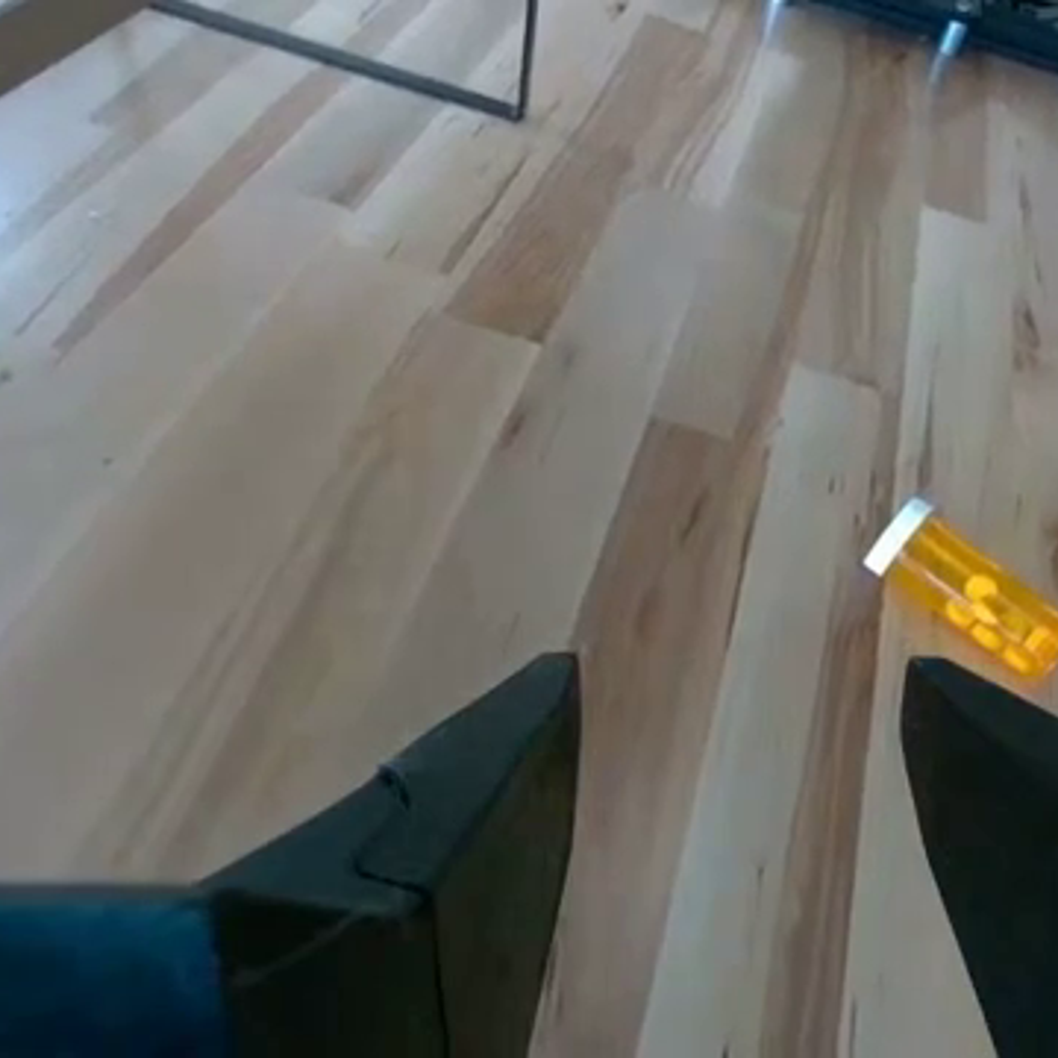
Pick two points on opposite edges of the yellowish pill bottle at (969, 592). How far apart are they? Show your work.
Actual size ≈ 6.4 cm
Edges: (889, 528), (1057, 662)
Size in the image = sqrt((1057 - 889)^2 + (662 - 528)^2) = 215 px
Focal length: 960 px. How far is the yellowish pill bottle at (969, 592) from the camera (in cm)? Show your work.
Depth = focal length * actual size / size in the image = 960 * 6.4 / 215 = 28.6 cm
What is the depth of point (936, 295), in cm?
41.1
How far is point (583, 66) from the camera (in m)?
0.479
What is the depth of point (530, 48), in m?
0.436
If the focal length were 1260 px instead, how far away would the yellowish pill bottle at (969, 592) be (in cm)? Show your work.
Depth = focal length * actual size / size in the image = 1260 * 6.4 / 215 = 37.5 cm
